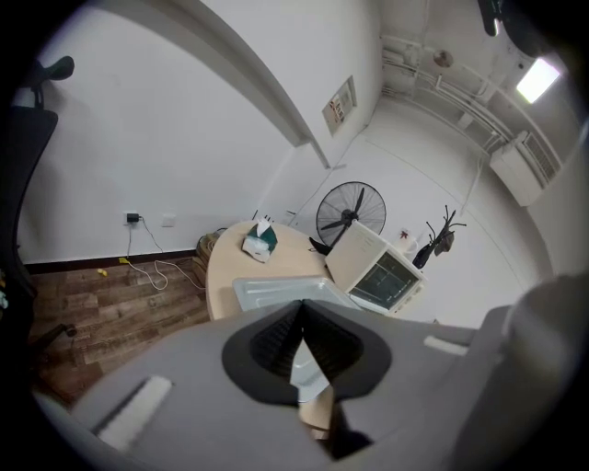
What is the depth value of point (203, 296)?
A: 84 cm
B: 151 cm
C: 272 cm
A

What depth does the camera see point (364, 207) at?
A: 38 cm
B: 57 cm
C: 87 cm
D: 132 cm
D

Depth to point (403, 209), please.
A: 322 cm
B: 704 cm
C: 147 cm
C

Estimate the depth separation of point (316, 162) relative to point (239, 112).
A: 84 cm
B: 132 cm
A

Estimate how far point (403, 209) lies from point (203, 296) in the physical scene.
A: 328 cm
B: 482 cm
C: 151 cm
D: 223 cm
D

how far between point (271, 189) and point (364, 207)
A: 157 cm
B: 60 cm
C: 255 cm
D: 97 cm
D

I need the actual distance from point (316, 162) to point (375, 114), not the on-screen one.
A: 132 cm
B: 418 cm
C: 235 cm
A

